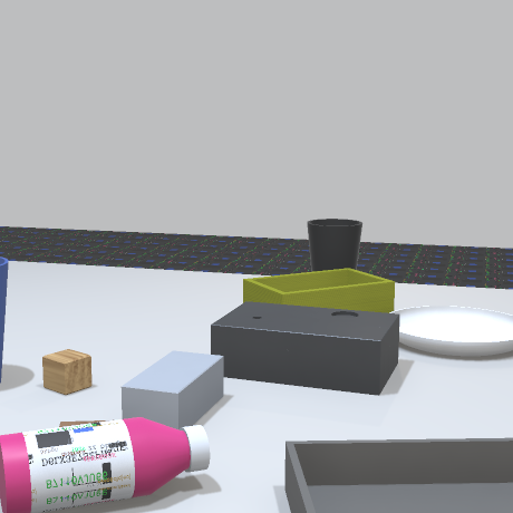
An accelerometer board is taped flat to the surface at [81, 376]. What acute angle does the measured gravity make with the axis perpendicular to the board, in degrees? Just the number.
90

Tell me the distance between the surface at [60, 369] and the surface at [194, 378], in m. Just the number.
0.140

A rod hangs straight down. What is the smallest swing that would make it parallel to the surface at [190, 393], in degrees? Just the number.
1

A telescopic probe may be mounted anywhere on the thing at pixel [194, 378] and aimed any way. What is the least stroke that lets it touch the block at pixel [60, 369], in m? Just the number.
0.073

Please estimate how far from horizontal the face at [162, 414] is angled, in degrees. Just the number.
90

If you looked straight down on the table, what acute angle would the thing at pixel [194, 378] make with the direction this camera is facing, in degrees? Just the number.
17

